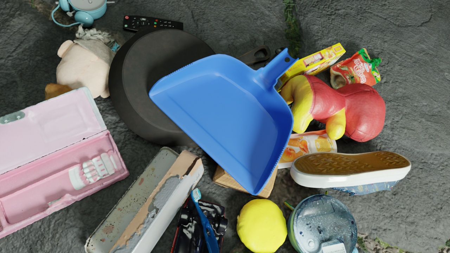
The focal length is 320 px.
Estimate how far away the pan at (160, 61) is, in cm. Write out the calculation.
Opposite edges: (161, 28), (161, 144)
Actual size across the line of sight ~ 22.5 cm
Size in the image = 144 - 28 = 116 px
Depth = focal length * actual size / size in the image = 320 * 22.5 / 116 = 62.1 cm
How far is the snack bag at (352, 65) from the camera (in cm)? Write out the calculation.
Opposite edges: (330, 73), (379, 73)
Actual size across the line of sight ~ 11.3 cm
Size in the image = 379 - 330 = 49 px
Depth = focal length * actual size / size in the image = 320 * 11.3 / 49 = 73.8 cm
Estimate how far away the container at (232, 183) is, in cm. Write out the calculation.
Opposite edges: (212, 181), (274, 182)
Actual size across the line of sight ~ 11.2 cm
Size in the image = sqrt((274 - 212)**2 + (182 - 181)**2) = 62 px
Depth = focal length * actual size / size in the image = 320 * 11.2 / 62 = 57.8 cm
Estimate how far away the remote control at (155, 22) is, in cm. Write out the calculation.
Opposite edges: (123, 23), (183, 23)
Actual size across the line of sight ~ 12.9 cm
Size in the image = 183 - 123 = 60 px
Depth = focal length * actual size / size in the image = 320 * 12.9 / 60 = 68.8 cm
